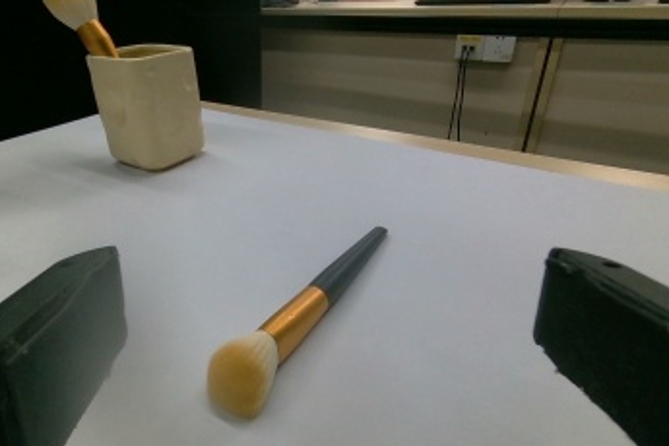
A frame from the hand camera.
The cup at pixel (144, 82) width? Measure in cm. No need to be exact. around 10cm
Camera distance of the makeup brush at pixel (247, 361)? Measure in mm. around 177mm
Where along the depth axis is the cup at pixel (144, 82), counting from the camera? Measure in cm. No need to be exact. around 38cm
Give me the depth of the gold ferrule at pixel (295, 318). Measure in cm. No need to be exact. around 21cm
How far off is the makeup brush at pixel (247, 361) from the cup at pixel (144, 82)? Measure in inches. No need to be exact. around 12in
